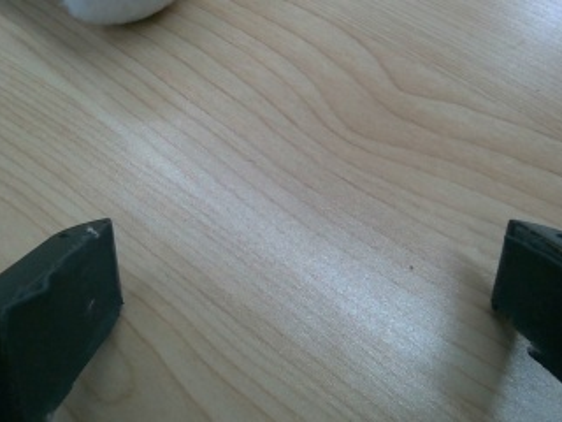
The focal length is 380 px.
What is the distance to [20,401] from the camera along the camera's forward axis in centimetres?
5.5

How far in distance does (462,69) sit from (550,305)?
9.3 centimetres

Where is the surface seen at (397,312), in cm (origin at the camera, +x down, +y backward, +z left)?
(2.5, -9.6, -2.9)

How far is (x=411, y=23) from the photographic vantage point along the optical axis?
0.144m

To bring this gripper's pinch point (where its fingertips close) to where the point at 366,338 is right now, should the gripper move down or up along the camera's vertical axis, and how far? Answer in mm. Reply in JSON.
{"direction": "down", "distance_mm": 25}

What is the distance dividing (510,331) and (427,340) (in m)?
0.021

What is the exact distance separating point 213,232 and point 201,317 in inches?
0.90

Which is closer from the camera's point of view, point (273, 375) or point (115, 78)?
point (273, 375)

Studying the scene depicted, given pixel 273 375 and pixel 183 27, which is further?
pixel 183 27

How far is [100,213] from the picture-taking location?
0.107m

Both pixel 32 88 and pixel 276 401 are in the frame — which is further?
pixel 32 88

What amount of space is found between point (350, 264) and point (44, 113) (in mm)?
109

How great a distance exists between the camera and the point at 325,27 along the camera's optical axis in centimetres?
14.2

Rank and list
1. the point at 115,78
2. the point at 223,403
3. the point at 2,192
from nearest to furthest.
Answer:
the point at 223,403 → the point at 2,192 → the point at 115,78

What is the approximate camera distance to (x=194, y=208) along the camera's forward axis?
0.108 m

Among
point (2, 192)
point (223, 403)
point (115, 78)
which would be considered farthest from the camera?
point (115, 78)

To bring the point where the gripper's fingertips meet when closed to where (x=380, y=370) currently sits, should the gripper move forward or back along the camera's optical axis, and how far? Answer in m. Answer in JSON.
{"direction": "back", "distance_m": 0.022}

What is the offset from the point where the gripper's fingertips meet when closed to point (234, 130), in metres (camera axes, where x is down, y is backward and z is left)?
(-0.032, -0.008, 0.021)

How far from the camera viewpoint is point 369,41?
140 millimetres

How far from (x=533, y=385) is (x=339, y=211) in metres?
0.061

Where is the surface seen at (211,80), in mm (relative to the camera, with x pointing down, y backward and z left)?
(-45, -130, 24)

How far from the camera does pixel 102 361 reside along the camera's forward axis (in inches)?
3.54

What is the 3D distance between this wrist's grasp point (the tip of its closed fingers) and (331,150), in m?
0.027

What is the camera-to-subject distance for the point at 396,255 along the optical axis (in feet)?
0.338

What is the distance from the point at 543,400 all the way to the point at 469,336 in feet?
0.064

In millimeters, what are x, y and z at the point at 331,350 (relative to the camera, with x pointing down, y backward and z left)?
(34, -92, -12)

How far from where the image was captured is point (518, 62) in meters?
0.136
